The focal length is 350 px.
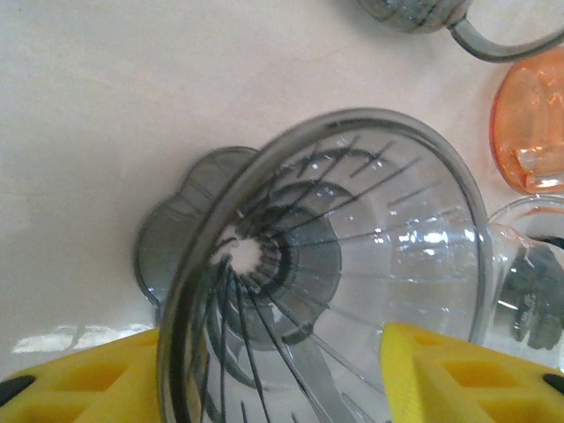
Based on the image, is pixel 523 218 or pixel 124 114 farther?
pixel 523 218

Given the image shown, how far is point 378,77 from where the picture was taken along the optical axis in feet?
0.613

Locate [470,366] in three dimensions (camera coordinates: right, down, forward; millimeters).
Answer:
(38, 32, 70)

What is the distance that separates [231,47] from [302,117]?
4.5 centimetres

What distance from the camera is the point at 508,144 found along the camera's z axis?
9.04 inches

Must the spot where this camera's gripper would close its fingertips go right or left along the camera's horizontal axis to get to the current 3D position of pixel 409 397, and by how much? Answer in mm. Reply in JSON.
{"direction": "right", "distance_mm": 25}

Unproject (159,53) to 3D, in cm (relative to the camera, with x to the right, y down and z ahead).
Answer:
(-4.7, -6.0, 13.0)

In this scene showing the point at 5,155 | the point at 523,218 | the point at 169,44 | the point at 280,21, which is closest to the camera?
the point at 5,155

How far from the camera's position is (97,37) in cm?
11.9

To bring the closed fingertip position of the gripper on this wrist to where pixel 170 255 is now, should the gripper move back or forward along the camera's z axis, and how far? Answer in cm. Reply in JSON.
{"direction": "forward", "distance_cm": 4.1}

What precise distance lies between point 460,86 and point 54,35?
0.222 metres

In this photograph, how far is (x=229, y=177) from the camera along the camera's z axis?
0.472ft

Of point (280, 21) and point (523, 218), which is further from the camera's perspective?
point (523, 218)

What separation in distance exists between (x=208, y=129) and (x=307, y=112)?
0.167 ft

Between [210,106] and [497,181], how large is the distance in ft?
0.734

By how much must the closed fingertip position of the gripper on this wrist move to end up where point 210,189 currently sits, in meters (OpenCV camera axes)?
(-0.031, -0.044, 0.047)

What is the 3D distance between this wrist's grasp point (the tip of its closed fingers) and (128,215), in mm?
78

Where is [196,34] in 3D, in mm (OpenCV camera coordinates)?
(-34, -70, 136)

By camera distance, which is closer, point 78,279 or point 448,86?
point 78,279

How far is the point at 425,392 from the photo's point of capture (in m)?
0.064

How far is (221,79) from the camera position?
5.65 inches

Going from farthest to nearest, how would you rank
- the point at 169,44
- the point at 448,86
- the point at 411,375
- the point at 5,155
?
the point at 448,86 → the point at 169,44 → the point at 5,155 → the point at 411,375

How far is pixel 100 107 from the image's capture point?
0.401 ft

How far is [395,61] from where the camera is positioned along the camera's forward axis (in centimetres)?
19.2

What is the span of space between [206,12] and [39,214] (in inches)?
3.86

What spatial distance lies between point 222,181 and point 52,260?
0.067m

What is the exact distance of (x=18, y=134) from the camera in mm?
111
